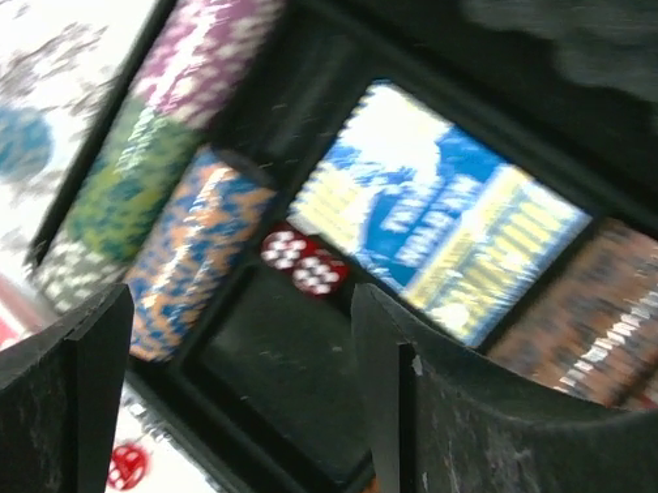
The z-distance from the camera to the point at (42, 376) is 8.3 centimetres.
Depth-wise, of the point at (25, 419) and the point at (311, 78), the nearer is the point at (25, 419).
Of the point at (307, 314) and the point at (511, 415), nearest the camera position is the point at (511, 415).
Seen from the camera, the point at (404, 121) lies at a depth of 22.2 centimetres.
